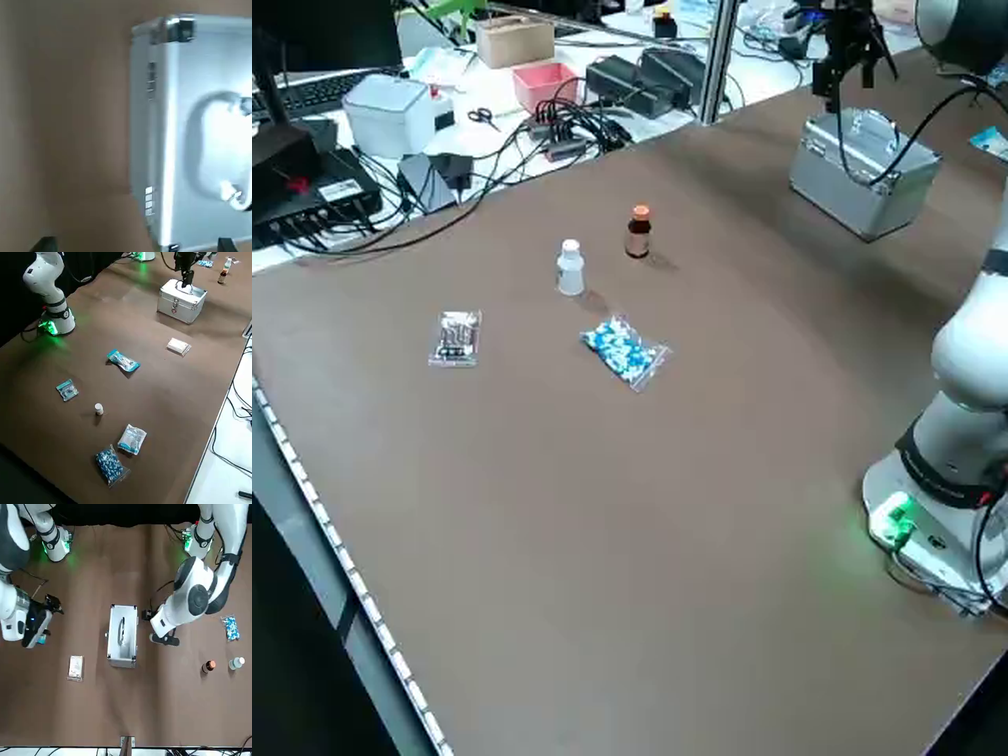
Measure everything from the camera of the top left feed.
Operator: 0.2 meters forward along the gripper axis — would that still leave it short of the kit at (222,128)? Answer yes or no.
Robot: No
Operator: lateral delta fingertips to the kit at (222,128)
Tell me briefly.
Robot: Laterally, the kit at (222,128) lies away from the gripper tips by 2.9 inches right.
